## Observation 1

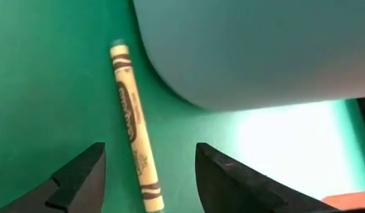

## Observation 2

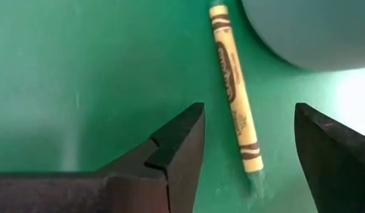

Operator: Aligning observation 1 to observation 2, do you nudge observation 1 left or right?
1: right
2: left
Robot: 1
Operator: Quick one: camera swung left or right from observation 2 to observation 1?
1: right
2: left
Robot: 1
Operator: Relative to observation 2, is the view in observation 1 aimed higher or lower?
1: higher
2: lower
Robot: 1
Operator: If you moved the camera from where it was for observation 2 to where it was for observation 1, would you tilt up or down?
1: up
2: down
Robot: 1
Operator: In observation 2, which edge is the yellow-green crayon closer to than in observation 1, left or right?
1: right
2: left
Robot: 1
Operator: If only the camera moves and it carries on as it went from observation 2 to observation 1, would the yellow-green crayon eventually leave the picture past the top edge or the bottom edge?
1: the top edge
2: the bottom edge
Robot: 2
